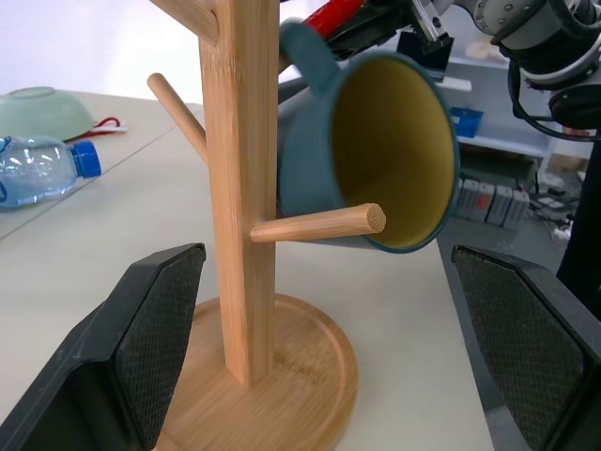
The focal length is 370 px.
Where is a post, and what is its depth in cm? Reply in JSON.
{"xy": [240, 65], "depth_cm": 12.4}
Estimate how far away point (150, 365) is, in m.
0.068
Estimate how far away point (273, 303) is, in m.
0.192
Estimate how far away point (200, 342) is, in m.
0.236
